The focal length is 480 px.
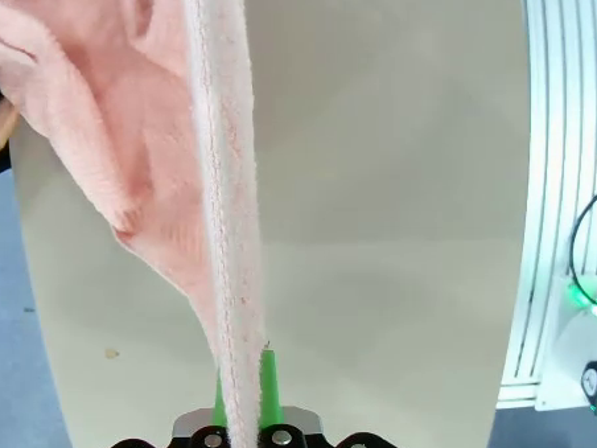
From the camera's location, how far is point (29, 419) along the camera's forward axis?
5.442 feet

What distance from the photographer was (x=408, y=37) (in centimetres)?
46.1

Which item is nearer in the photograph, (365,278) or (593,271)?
(365,278)

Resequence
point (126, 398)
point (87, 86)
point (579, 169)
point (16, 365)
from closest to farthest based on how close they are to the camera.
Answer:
1. point (87, 86)
2. point (126, 398)
3. point (579, 169)
4. point (16, 365)

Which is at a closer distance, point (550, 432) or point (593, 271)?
point (593, 271)

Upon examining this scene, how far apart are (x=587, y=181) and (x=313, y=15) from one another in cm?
47.3

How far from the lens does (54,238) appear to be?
0.528m

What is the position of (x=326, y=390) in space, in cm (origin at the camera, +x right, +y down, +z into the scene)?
(3.7, 20.1, 55.9)

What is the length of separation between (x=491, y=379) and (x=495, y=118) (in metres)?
0.314

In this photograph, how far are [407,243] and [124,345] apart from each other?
0.362 metres

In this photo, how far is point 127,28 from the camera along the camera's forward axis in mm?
450

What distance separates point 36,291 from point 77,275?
7.1 centimetres

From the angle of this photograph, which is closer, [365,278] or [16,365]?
[365,278]

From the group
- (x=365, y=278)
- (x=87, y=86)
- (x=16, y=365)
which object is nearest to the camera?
(x=87, y=86)

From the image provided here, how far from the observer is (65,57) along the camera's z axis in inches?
16.79

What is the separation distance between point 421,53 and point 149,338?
45.1 cm

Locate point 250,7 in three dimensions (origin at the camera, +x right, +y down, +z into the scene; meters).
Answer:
(-0.046, -0.224, 0.460)

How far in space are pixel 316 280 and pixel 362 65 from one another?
0.773 ft

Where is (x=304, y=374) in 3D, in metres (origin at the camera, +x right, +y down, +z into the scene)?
(0.009, 0.180, 0.554)

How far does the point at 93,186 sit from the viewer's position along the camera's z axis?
0.461 metres

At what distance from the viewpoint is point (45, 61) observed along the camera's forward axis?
41.4 centimetres

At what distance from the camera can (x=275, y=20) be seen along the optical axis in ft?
1.517

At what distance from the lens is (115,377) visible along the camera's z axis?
569mm
